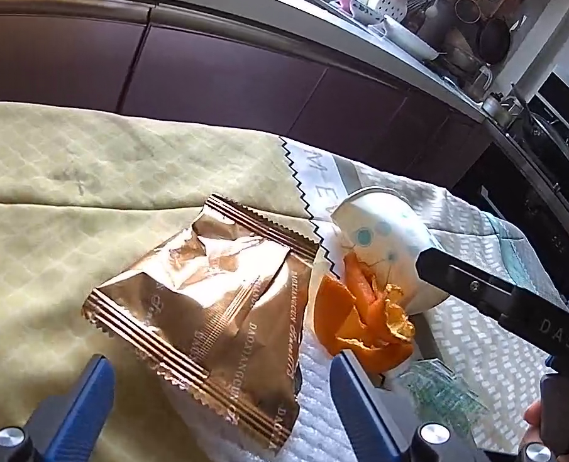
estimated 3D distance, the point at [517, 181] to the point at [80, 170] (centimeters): 156
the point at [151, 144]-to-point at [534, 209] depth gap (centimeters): 109
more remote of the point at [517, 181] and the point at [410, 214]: point at [517, 181]
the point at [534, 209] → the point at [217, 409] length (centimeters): 158
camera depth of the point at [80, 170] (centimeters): 18
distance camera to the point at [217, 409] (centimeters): 12
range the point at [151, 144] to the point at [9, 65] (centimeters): 24
